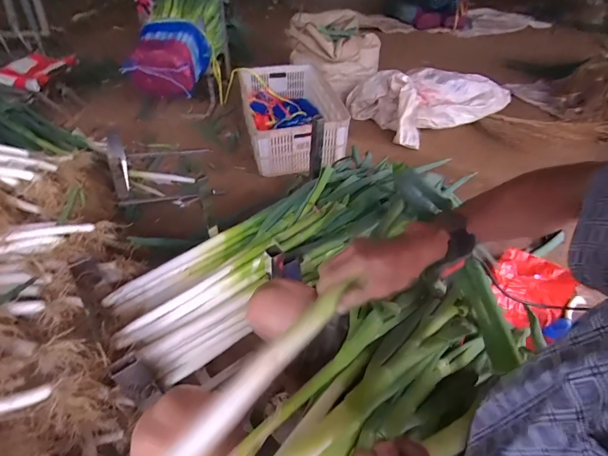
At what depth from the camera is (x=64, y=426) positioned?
2.022 feet

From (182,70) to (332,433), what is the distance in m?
1.496

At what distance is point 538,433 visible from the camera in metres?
0.231

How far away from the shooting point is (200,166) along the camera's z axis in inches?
59.31

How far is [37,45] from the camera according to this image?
206.0cm

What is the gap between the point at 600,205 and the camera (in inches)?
13.07

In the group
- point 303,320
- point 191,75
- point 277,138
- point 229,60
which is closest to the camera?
point 303,320

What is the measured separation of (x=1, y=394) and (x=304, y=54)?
5.673 ft

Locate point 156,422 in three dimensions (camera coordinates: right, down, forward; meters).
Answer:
(-0.163, 0.216, 0.375)

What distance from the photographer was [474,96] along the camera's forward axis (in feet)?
5.683

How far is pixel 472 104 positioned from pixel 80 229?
1776mm

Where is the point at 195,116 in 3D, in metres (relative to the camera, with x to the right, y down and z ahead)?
(-0.560, -0.576, 1.739)

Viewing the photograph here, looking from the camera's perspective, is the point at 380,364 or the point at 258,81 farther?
the point at 258,81

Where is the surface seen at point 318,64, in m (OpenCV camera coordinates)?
(0.078, -0.856, 1.773)

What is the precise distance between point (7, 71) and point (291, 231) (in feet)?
5.702

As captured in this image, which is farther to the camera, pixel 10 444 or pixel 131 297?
pixel 131 297

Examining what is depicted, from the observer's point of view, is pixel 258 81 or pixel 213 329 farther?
pixel 258 81

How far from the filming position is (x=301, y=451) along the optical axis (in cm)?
34.5

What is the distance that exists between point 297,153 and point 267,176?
0.158 m

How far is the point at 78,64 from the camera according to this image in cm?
167.5

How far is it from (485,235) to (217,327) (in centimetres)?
49.1

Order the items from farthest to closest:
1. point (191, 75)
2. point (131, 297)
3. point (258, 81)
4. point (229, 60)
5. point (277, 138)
point (229, 60)
point (258, 81)
point (191, 75)
point (277, 138)
point (131, 297)

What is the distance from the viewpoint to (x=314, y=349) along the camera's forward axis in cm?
48.4
